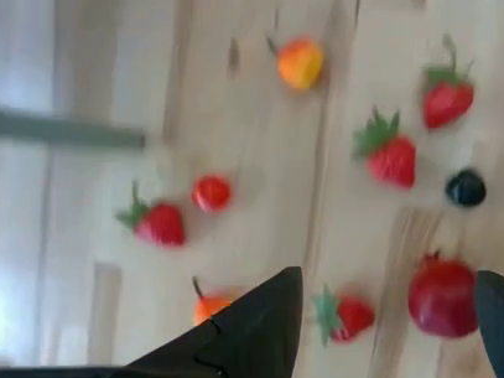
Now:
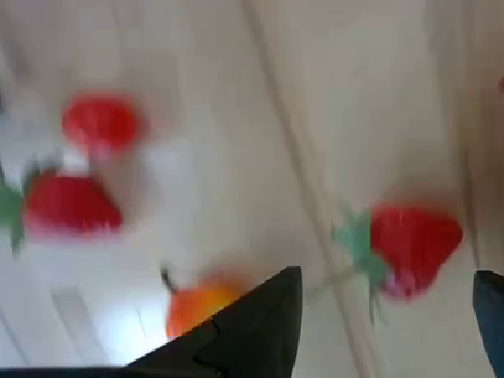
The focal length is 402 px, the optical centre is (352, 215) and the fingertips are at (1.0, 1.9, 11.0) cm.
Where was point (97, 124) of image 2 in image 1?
[214, 195]
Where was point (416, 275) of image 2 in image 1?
[351, 333]
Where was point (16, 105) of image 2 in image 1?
[156, 155]
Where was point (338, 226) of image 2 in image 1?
[317, 293]
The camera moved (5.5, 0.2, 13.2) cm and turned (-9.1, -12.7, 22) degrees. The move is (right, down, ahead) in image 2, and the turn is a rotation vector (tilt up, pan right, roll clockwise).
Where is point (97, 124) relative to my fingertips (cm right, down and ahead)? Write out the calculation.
Same point in image 1: (214, 195)
Lens distortion: small
Corrected for the turn = (214, 195) rotated by (9.1, 12.7, -22) degrees = (296, 169)
Parallax in x = 296 - 97 = 199 px
Pixels from centre = 296 - 352 = -56 px
Depth = (focal length · move right - pixels from centre · move ahead) / parallax = (402 · 5.5 - (-56) · 13.2) / 199 = (2211 - (-739.2)) / 199 = 2950.2 / 199 = 14.8 cm
Right of the camera = (x - centre x) · depth / focal length = (97 - 352) · 14.8 / 402 = -9.4 cm
Down from the camera = (y - centre y) · depth / focal length = (124 - 215) · 14.8 / 402 = -3.4 cm
Offset = (right, down, depth) - fingertips = (-9.4, -3.4, 14.8) - (1.0, 1.9, 11.0) = (-10.4, -5.3, 3.8) cm
Would the fingertips close on that exact spot? no
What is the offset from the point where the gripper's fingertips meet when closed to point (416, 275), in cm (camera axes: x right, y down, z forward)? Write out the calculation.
Same point in image 1: (351, 333)
Lens distortion: small
Corrected for the turn = (351, 333) rotated by (9.1, 12.7, -22) degrees = (471, 245)
Parallax in x = 471 - 416 = 55 px
Pixels from centre = 471 - 352 = 119 px
Depth = (focal length · move right - pixels from centre · move ahead) / parallax = (402 · 5.5 - 119 · 13.2) / 55 = (2211 - 1570.8) / 55 = 640.2 / 55 = 11.6 cm
Right of the camera = (x - centre x) · depth / focal length = (416 - 352) · 11.6 / 402 = 1.8 cm
Down from the camera = (y - centre y) · depth / focal length = (275 - 215) · 11.6 / 402 = 1.7 cm
Offset = (right, down, depth) - fingertips = (1.8, 1.7, 11.6) - (1.0, 1.9, 11.0) = (0.8, -0.2, 0.6) cm
Would the fingertips close on that exact spot? maybe
